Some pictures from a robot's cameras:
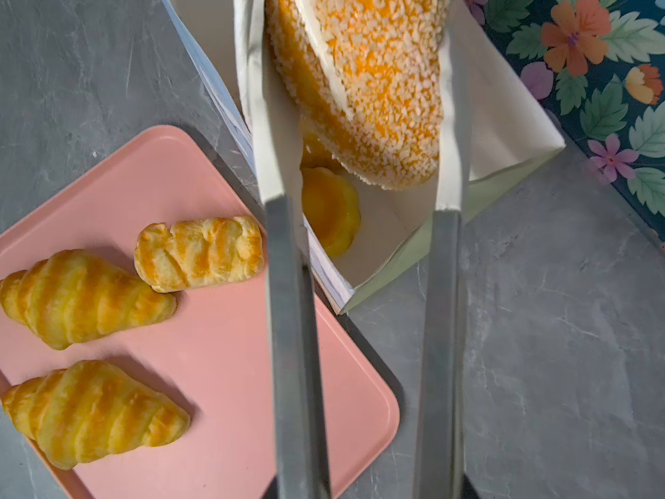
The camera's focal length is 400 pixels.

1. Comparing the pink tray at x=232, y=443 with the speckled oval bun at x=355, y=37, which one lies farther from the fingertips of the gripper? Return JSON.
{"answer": "pink tray"}
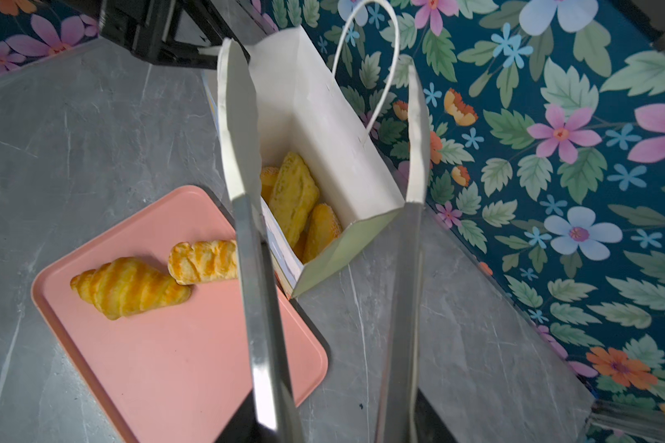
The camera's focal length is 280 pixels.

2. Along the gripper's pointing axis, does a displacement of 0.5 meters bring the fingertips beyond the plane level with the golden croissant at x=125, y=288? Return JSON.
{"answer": true}
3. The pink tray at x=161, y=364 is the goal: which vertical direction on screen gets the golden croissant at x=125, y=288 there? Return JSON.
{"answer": "down"}
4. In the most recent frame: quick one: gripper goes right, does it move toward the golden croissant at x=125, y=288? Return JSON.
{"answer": false}
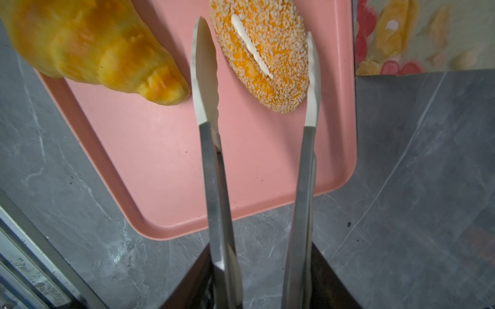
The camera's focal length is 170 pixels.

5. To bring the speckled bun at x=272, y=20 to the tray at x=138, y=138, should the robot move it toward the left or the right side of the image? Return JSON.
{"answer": "left"}
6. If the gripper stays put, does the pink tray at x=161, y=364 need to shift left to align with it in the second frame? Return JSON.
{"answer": false}
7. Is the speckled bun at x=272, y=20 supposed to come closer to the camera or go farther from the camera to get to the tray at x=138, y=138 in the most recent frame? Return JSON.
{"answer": "farther"}
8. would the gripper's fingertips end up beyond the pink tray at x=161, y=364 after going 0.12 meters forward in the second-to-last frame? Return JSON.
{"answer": false}
